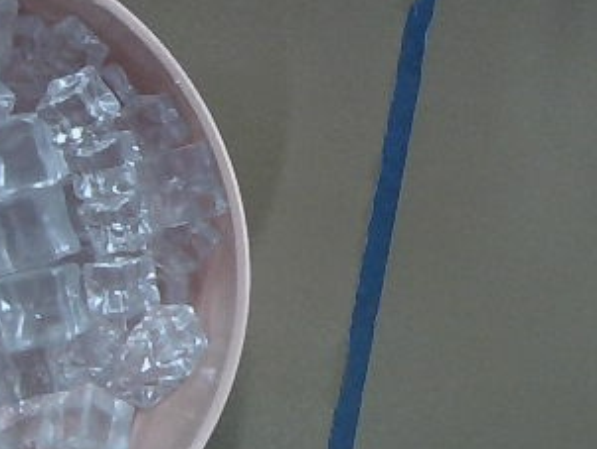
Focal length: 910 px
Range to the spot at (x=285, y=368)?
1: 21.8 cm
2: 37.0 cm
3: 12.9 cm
2
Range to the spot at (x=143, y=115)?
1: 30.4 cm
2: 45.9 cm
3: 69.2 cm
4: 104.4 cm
1
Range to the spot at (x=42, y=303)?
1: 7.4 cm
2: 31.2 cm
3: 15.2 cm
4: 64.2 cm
2
